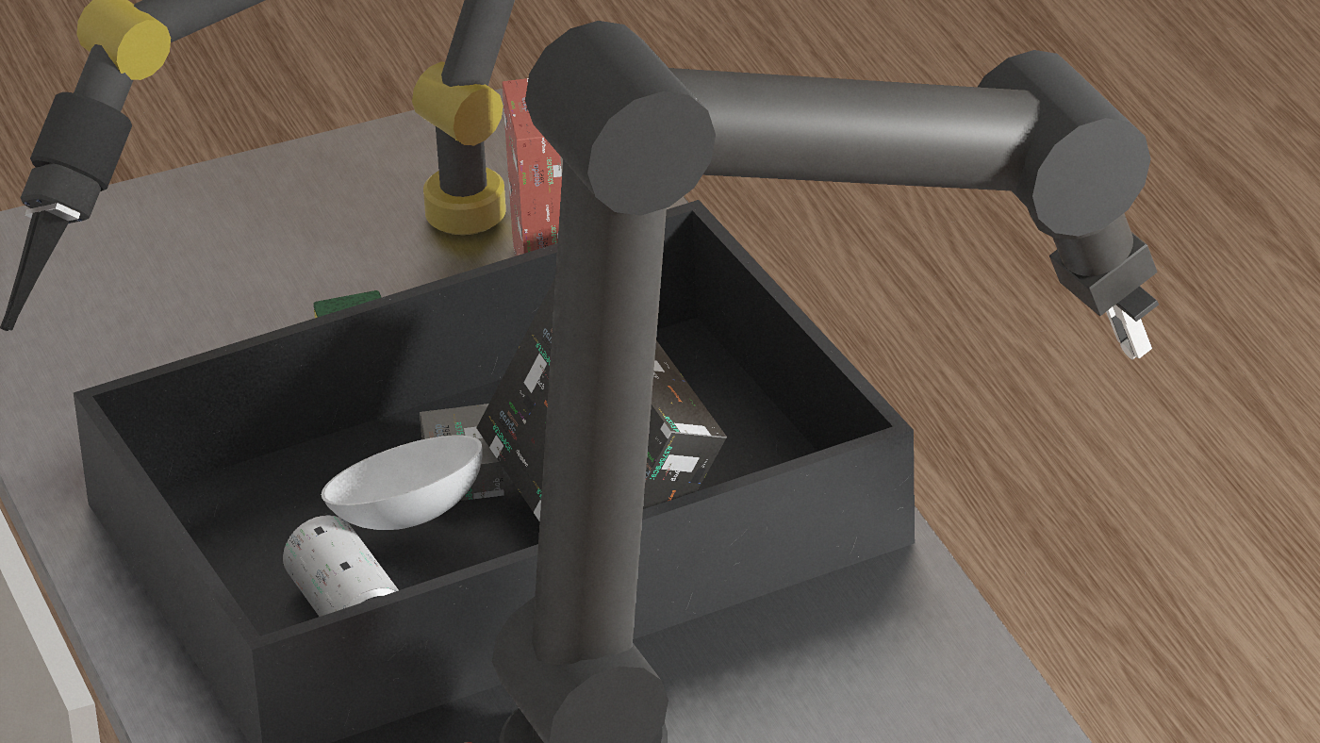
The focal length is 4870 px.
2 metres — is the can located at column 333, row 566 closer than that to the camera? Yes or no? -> No
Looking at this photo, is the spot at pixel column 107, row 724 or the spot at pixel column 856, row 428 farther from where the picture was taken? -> The spot at pixel column 107, row 724
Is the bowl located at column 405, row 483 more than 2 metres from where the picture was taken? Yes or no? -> Yes
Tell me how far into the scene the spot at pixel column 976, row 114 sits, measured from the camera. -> 3.69 metres
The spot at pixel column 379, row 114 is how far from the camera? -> 5.90 metres
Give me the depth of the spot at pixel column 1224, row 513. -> 5.19 metres
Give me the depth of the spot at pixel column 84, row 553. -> 4.18 metres
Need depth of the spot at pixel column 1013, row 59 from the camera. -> 3.77 metres
